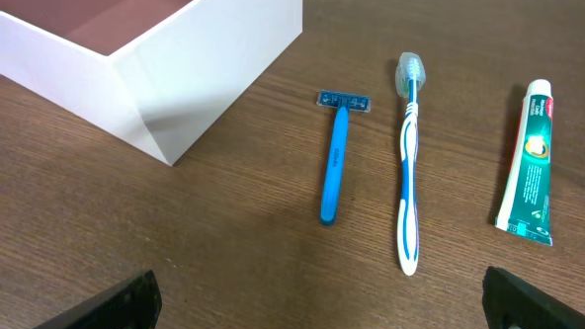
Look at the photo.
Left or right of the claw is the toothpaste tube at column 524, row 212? Right.
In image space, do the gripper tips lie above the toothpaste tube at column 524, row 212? No.
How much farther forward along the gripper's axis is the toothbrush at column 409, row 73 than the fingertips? 7.9 in.
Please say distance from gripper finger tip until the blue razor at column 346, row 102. 7.5 in.
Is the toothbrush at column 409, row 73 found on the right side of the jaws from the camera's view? Yes.
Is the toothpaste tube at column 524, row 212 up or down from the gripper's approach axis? Down.
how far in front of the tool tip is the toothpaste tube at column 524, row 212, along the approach 4.2 in.
